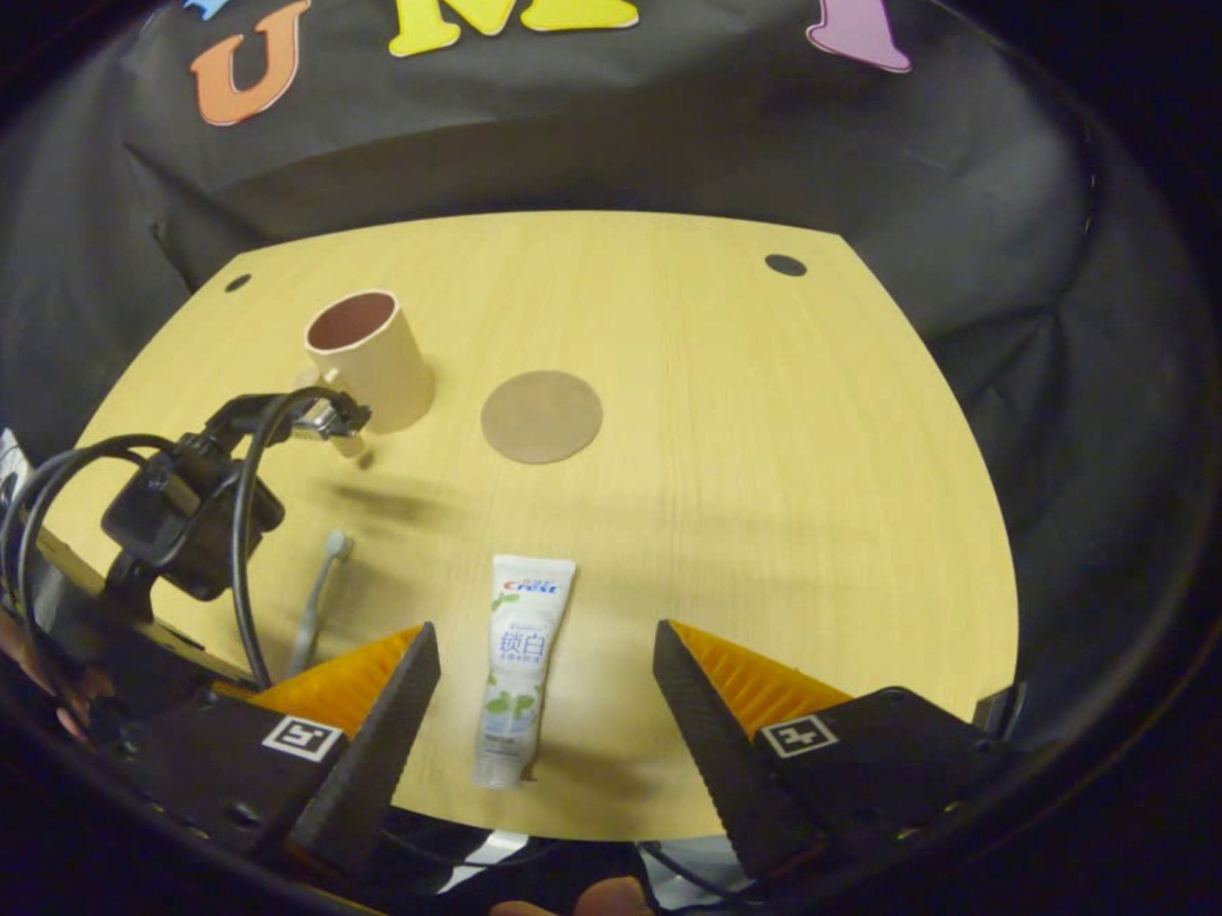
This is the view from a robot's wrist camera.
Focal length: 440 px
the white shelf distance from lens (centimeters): not in this picture
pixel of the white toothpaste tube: (519, 669)
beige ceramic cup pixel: (370, 359)
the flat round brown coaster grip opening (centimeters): 9.6
